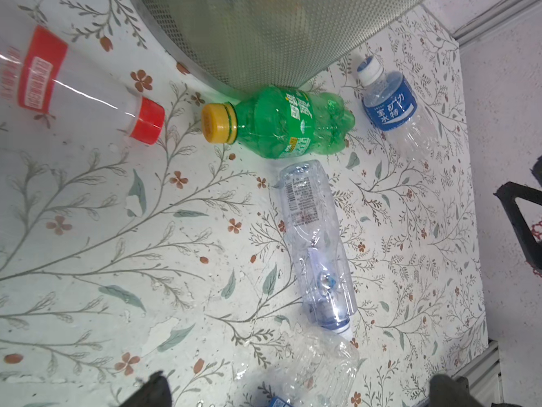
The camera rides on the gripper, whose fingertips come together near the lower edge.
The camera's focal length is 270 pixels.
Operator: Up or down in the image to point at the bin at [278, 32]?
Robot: up
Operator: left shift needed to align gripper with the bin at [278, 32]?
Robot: yes
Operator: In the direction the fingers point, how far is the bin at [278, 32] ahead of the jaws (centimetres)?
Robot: 16.9cm
